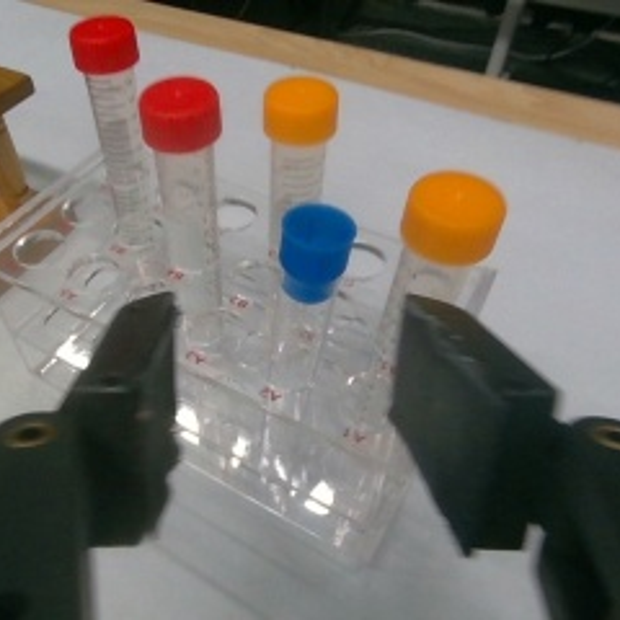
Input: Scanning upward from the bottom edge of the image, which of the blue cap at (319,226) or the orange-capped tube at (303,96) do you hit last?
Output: the orange-capped tube
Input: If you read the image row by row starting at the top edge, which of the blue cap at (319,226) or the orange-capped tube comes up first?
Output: the orange-capped tube
